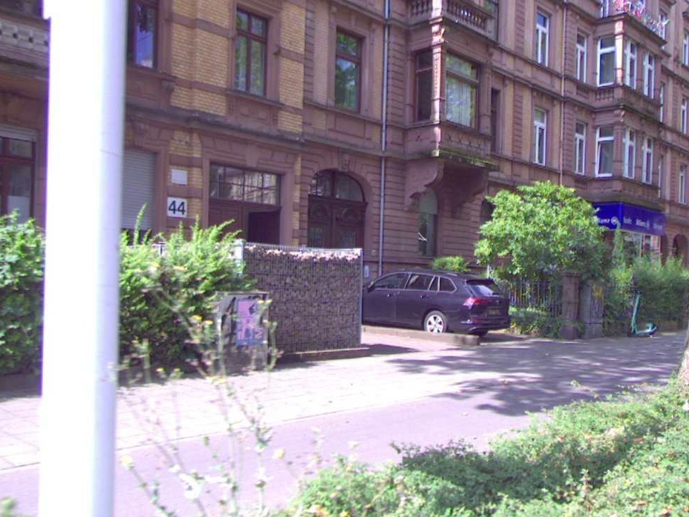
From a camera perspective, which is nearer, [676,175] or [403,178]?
[403,178]

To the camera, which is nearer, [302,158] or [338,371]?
[338,371]

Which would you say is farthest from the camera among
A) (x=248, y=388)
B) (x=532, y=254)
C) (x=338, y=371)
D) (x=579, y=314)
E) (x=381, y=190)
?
(x=381, y=190)

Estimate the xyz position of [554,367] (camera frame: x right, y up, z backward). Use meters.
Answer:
(3.29, -1.65, -10.87)

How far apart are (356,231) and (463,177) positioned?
4390mm

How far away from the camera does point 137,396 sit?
7362 millimetres

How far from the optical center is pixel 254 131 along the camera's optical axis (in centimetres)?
1677

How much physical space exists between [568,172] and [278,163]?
15069mm

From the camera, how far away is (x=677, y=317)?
824 inches

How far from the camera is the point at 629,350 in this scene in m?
14.0

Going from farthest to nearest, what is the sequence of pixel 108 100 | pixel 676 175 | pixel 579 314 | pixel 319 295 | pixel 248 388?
pixel 676 175 → pixel 579 314 → pixel 319 295 → pixel 248 388 → pixel 108 100

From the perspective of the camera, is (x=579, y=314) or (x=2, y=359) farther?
(x=579, y=314)

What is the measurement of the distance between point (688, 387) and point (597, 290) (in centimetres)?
1072

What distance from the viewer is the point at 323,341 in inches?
436

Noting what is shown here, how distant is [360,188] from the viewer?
2060 cm

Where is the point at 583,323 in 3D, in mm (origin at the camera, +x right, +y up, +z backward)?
(5607, -1467, -16265)

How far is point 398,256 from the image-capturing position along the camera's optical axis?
20.7 metres

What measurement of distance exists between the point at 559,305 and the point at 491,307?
3.50 m

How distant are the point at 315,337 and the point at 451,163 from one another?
11823 mm

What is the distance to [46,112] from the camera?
1332cm

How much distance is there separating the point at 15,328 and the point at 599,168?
27.1 meters

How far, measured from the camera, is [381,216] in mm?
20340

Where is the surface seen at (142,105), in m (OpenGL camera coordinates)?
(-0.67, 0.49, -2.34)
